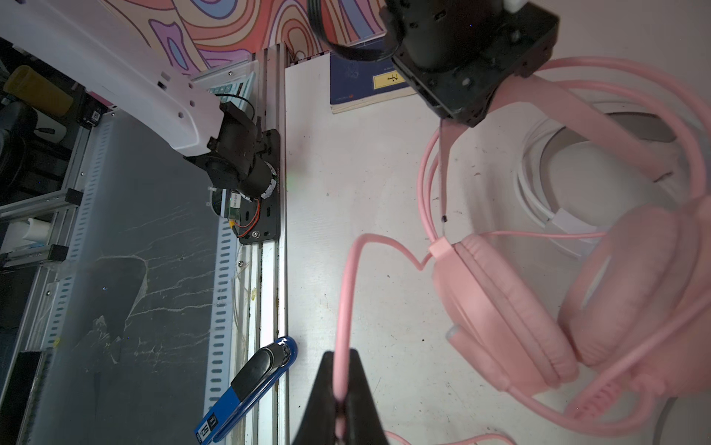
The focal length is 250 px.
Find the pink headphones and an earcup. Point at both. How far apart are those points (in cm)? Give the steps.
Pink headphones: at (633, 326), depth: about 12.6 cm
Earcup: at (529, 320), depth: about 14.3 cm
Difference in the image plane: about 4.0 cm
Depth difference = 14.3 - 12.6 = 1.7 cm
Distance = sqrt(difference in the image plane^2 + depth difference^2) = sqrt(4.0^2 + 1.7^2) = 4.3 cm
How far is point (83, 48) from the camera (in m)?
0.199
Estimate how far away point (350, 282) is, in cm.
10.1
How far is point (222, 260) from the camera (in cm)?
42.2
